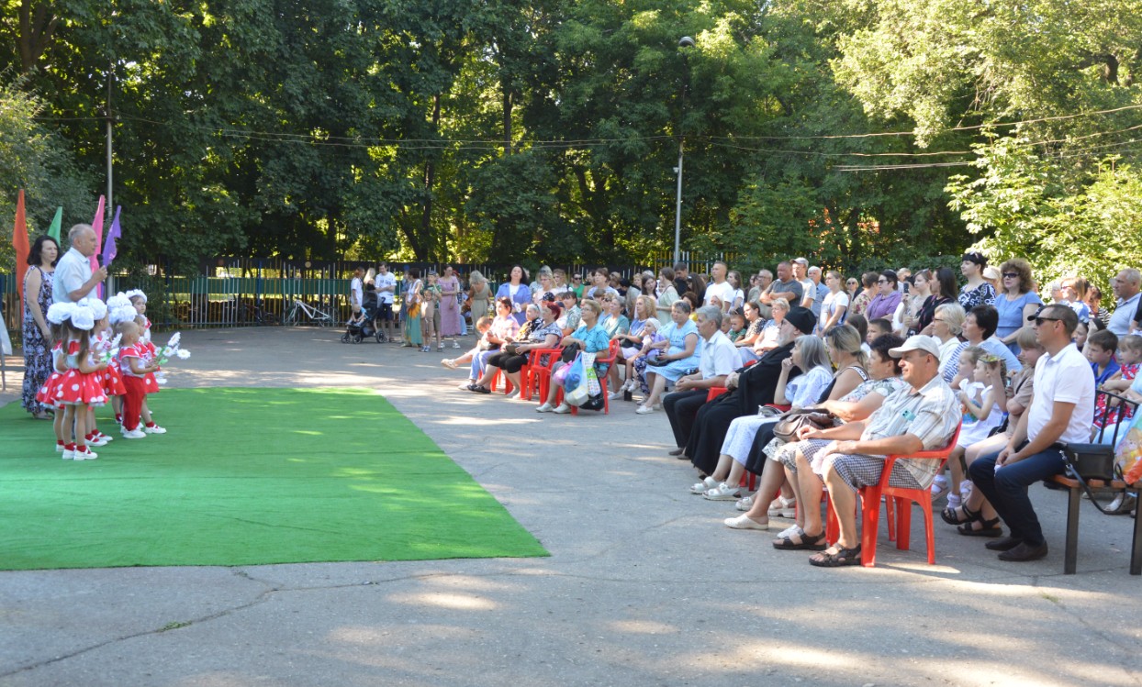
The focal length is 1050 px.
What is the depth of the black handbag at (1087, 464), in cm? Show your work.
Edge pixels: (1062, 453), (1114, 453)
Physical size ≈ 28.7 cm
Apparent size = 1114 − 1062 = 52 px
Distance from the camera = focal length × physical size / apparent size = 1050 × 28.7 / 52 = 579.5 cm
